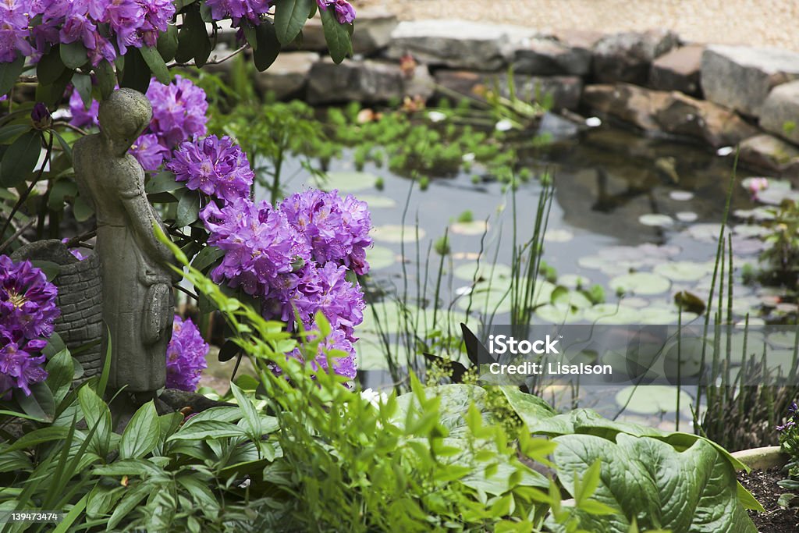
| distance from camera to the green leaf at (x=207, y=431) | 1.82 m |
| distance from camera to the lily pad at (x=651, y=399) | 3.12 m |
| spatial distance the purple rhododendron flower at (x=332, y=226) to the green leaf at (x=207, y=431) | 0.38 m |
| depth to the purple rhododendron flower at (x=332, y=226) | 2.00 m |
| distance camera to point (x=126, y=291) | 1.96 m |
| real distance point (x=126, y=291) to the lily pad at (x=651, y=399) | 1.57 m |
| point (x=95, y=51) range from camera | 1.90 m |
| farther object (point (x=12, y=289) | point (x=378, y=419)) | point (x=12, y=289) |
